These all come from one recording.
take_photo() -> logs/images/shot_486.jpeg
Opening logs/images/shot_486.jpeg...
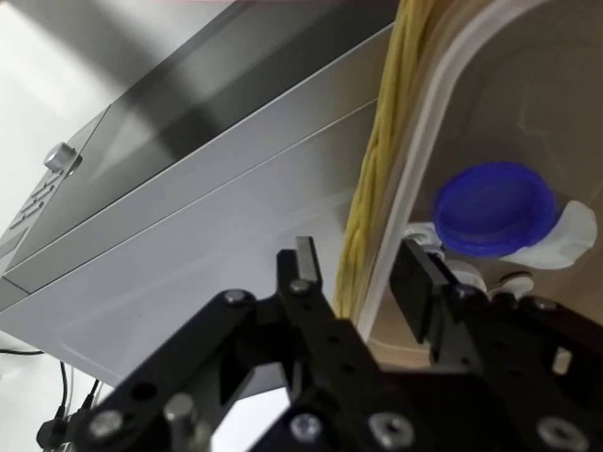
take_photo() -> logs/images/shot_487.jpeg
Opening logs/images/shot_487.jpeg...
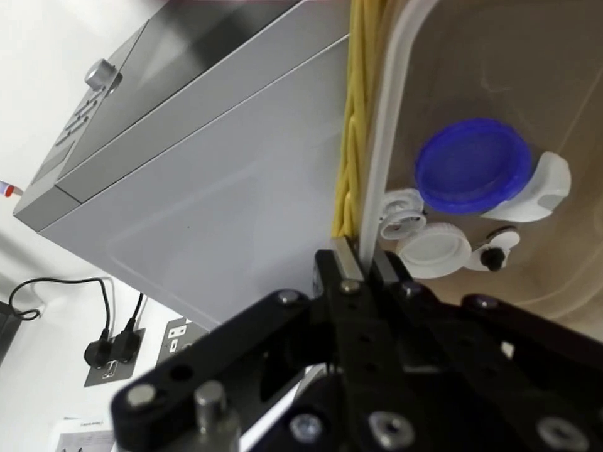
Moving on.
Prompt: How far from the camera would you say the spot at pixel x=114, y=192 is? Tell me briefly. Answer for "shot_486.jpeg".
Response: I'd estimate 24.5 cm.

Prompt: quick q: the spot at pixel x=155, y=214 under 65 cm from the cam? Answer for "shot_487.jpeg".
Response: Yep.

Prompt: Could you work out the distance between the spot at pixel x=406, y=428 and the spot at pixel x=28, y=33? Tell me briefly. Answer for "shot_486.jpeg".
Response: It comes to 49.8 cm.

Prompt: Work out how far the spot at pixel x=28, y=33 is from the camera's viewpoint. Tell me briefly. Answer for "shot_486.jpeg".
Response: It's about 40.7 cm away.

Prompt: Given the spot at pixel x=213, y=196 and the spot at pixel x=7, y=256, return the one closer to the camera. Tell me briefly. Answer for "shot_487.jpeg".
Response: Closer: the spot at pixel x=213, y=196

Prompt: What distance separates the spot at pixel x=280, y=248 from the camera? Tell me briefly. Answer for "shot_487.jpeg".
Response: That's 33.0 cm.

